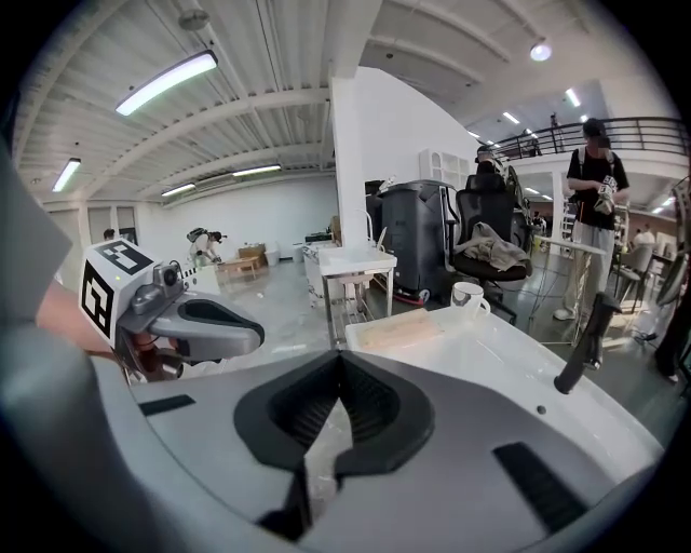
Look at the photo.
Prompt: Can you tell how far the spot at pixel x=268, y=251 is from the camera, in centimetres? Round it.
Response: around 493 centimetres

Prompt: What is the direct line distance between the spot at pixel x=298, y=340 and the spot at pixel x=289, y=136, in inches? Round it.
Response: around 143 inches

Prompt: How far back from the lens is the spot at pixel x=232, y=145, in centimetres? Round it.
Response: around 247 centimetres

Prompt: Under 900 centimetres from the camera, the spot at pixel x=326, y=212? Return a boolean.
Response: true

